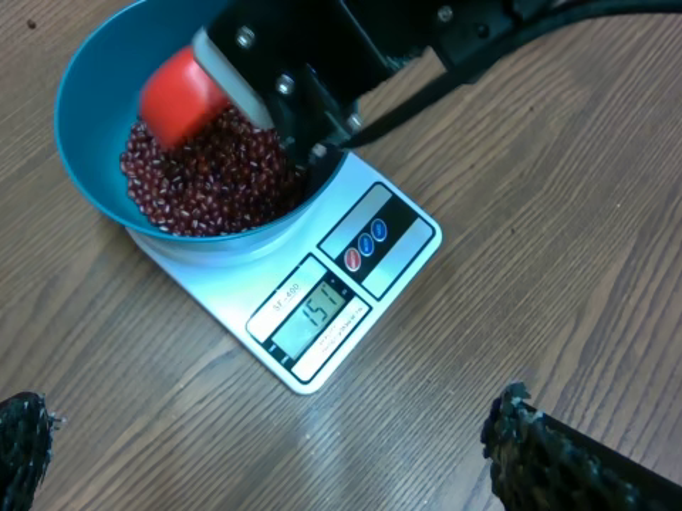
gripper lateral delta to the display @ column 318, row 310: Right by 2.9 centimetres
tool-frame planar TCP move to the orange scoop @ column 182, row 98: Left by 4.0 centimetres, then up by 4.5 centimetres
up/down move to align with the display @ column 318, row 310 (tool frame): Down by 9.2 centimetres
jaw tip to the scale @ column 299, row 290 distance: 21.0 centimetres
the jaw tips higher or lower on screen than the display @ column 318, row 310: Lower
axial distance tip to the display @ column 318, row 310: 18.5 centimetres
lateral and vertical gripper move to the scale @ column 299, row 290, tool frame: Right by 1.6 centimetres, then down by 8.2 centimetres
